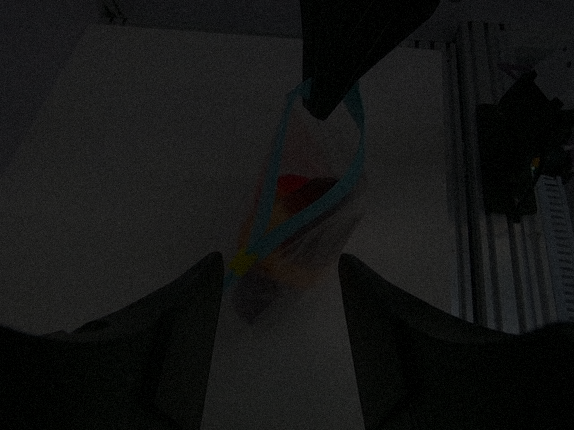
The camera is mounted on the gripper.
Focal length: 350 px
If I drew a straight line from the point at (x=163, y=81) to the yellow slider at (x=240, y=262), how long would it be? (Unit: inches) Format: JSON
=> {"value_in": 22.2}
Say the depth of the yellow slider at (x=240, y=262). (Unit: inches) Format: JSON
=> {"value_in": 7.4}
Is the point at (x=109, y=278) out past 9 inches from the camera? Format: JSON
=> {"value": true}
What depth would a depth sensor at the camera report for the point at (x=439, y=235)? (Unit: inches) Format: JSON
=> {"value_in": 19.5}
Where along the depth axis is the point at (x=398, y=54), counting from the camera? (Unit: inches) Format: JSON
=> {"value_in": 25.5}
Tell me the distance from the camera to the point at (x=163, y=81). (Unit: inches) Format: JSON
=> {"value_in": 25.0}
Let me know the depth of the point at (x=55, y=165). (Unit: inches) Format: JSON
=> {"value_in": 22.3}
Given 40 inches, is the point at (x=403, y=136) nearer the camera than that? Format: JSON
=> {"value": true}
